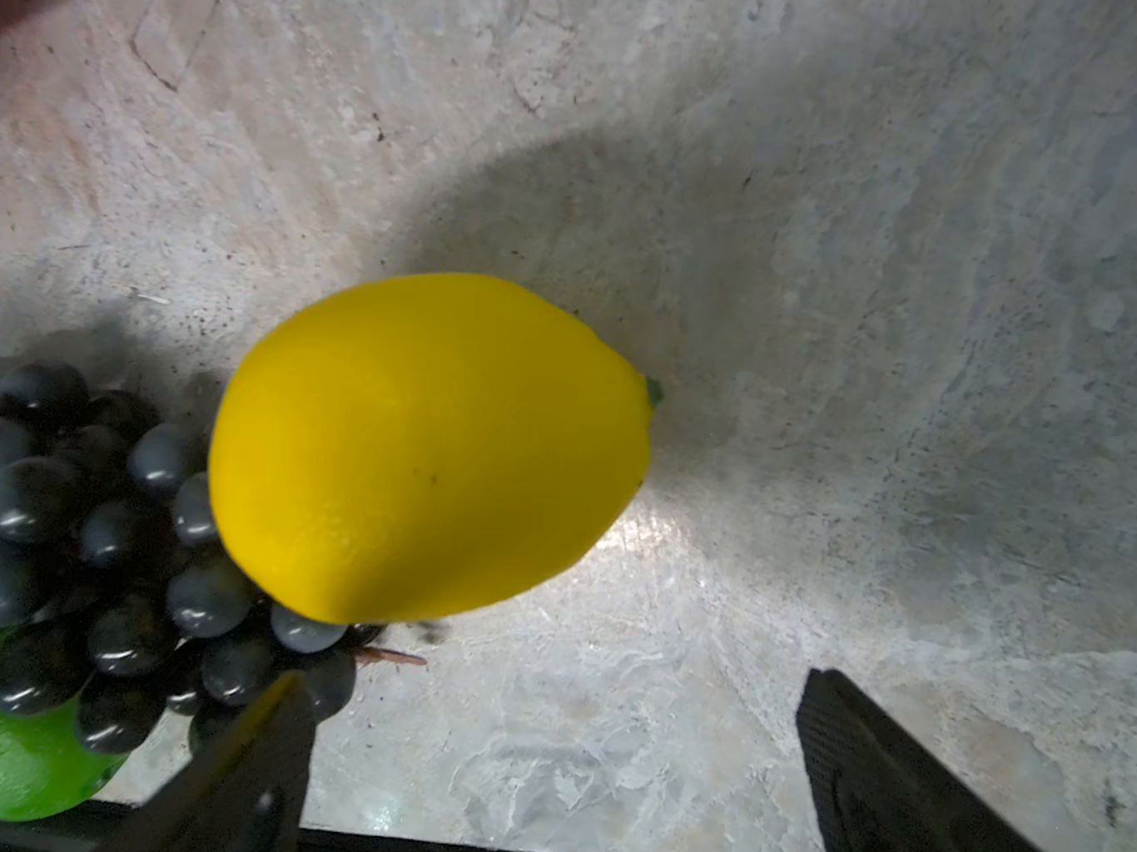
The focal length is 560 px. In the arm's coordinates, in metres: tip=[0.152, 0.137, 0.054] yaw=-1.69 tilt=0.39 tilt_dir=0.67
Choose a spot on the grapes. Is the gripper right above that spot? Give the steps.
Grapes: at (80, 538)
Spot straight below the gripper: (606, 555)
Error right in the picture: about -0.124 m
Error up in the picture: about 0.005 m
Picture right, in the arm's axes = (cos(yaw), sin(yaw)) = (cos(-1.69), sin(-1.69)) = (-0.119, -0.993)
Picture up, in the arm's axes = (-sin(yaw), cos(yaw)) = (0.993, -0.119)
Move = error right * picture right + error up * picture up = -0.124 * (-0.119, -0.993) + 0.005 * (0.993, -0.119) = (0.020, 0.123) m
New position = tip + move = (0.152, 0.137) + (0.020, 0.123) = (0.172, 0.260) m
Length of the move = sqrt(0.020^2 + 0.123^2) = 0.125 m
Lined up (within 0.02 m)? 0.125 >= 0.02, so no
